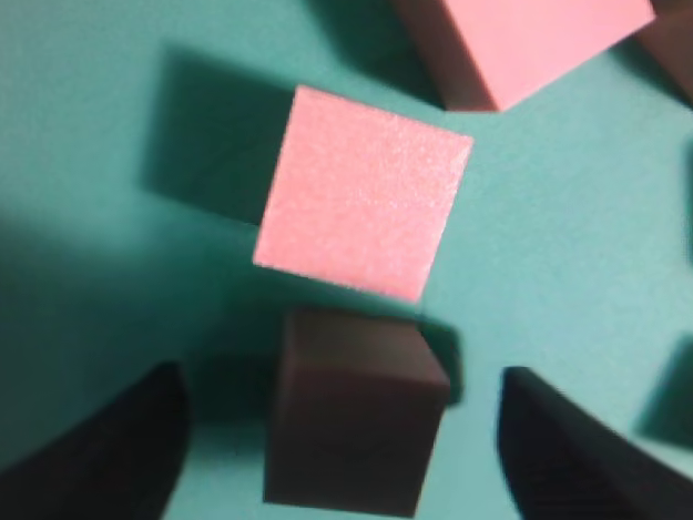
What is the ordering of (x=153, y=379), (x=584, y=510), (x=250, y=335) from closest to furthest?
1. (x=584, y=510)
2. (x=153, y=379)
3. (x=250, y=335)

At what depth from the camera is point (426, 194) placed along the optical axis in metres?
0.093

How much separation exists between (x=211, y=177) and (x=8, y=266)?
0.047m

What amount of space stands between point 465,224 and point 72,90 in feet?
0.293

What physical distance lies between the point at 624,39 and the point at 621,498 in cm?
9.7

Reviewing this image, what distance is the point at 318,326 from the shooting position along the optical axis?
0.117 m

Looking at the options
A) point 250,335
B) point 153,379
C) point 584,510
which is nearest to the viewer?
point 584,510

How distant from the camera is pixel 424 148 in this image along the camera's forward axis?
0.299ft

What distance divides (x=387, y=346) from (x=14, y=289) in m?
0.081

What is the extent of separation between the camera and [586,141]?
0.413ft

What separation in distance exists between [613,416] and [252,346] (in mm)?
96

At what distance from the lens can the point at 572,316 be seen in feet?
0.448

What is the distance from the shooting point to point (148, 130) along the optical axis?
11.3cm

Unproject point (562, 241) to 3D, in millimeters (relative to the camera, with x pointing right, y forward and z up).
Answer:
(52, 131, 5)

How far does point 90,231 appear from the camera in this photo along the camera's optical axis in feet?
0.384

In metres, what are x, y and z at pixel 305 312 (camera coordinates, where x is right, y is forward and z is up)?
(-0.009, 0.125, -0.012)

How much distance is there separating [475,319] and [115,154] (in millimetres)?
90

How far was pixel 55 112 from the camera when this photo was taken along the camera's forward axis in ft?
0.363

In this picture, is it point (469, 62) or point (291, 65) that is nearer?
point (469, 62)

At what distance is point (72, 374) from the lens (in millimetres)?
125

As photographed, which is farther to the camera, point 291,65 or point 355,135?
point 291,65

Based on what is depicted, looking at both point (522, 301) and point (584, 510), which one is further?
point (522, 301)

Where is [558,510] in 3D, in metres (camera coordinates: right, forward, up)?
(0.035, 0.092, -0.041)
